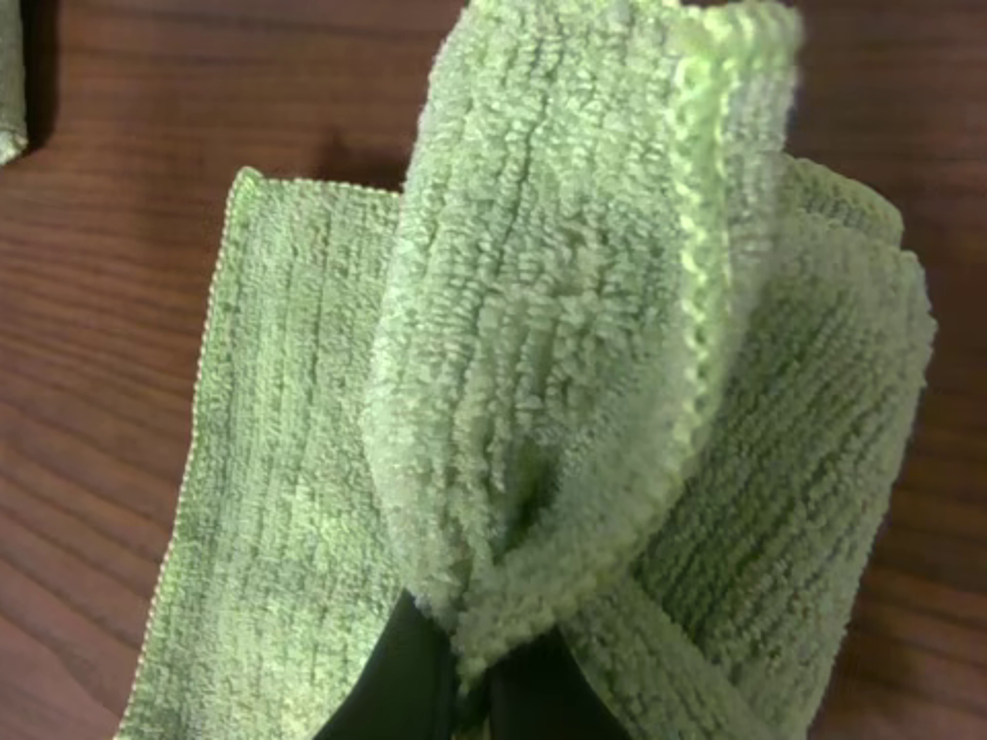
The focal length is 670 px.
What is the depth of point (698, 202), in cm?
8.0
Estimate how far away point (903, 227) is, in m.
0.122
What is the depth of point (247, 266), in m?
0.157
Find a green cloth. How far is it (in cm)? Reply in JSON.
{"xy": [562, 362], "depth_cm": 8.5}
